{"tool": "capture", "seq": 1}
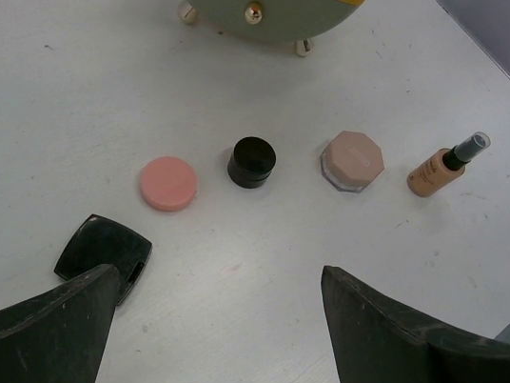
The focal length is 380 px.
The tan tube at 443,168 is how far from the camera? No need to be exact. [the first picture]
40 cm.
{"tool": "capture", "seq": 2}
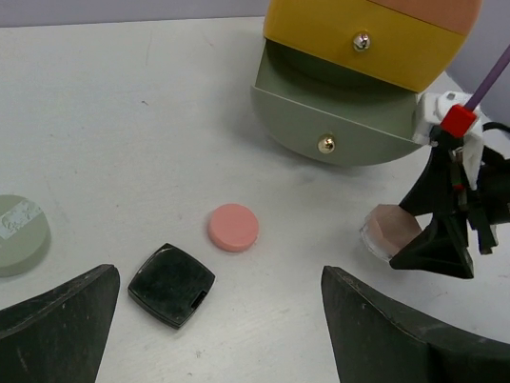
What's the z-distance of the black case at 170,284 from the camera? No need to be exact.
36 cm.
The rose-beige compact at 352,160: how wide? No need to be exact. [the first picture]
7 cm.
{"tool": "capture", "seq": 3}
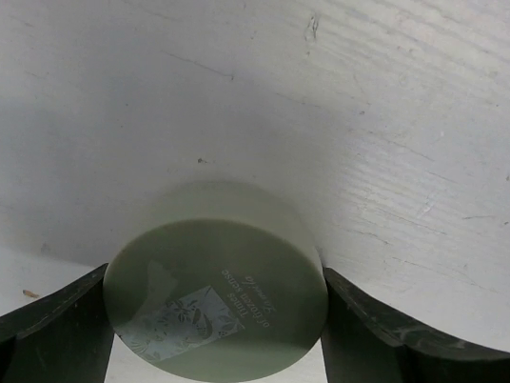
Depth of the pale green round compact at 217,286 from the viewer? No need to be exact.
12 cm.
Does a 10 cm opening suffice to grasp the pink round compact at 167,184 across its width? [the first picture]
Yes.
